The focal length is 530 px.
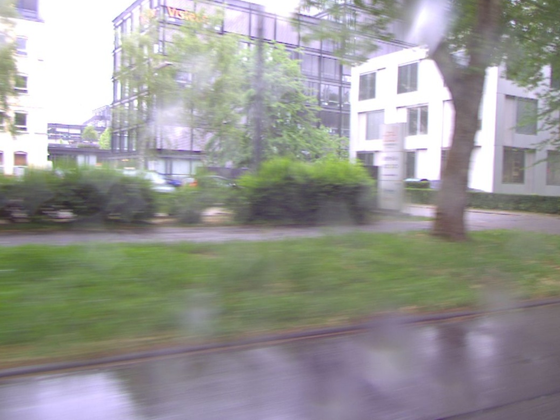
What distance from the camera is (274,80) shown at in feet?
149

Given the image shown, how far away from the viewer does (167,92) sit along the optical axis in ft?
107

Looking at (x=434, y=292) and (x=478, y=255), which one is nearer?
(x=434, y=292)

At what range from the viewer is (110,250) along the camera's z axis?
896 cm

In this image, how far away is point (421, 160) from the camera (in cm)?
4142

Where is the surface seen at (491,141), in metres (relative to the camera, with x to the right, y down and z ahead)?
(14.30, -4.48, 35.92)

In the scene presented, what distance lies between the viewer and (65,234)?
11.2 meters

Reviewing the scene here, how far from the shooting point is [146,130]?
114 feet

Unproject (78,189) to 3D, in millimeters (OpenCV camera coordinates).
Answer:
(-4857, -477, 12780)

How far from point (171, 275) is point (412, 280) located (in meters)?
3.53

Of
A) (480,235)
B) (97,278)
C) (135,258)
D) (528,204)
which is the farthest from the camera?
(528,204)

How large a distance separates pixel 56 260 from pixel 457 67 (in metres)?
9.36

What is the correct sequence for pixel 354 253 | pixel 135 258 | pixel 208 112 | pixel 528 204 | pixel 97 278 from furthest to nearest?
pixel 208 112 → pixel 528 204 → pixel 354 253 → pixel 135 258 → pixel 97 278

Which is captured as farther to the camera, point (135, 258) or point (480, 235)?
point (480, 235)

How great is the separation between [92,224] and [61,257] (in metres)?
4.83

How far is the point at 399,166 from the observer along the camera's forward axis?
1882 centimetres

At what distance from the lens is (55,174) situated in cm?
1296

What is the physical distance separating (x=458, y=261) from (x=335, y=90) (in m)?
70.6

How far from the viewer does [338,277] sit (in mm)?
7707

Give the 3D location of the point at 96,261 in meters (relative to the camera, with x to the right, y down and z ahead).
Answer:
(-2.80, 0.76, 8.15)

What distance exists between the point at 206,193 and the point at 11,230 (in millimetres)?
4924

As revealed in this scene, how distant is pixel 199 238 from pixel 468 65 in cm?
678

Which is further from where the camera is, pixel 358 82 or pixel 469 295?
pixel 358 82
